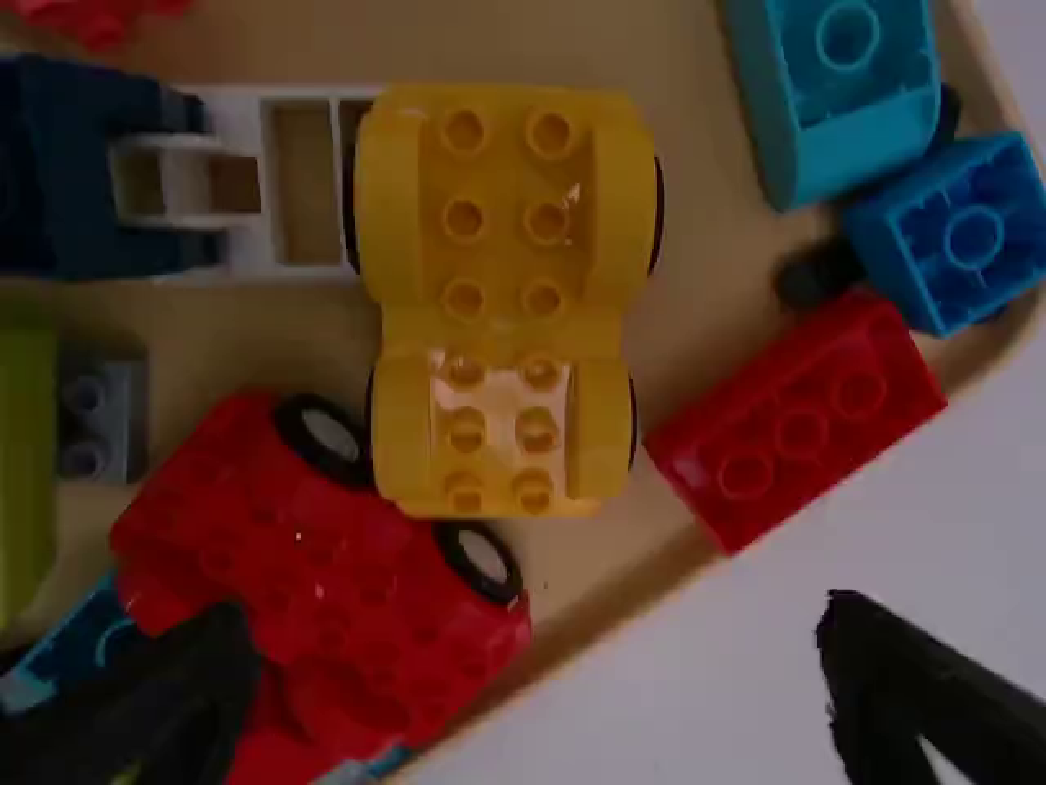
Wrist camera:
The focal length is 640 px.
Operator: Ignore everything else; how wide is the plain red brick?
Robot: roughly 3.8 cm
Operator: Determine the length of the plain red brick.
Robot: roughly 6.5 cm
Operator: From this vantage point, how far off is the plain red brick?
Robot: roughly 15.4 cm
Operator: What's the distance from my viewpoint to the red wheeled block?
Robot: roughly 14.7 cm
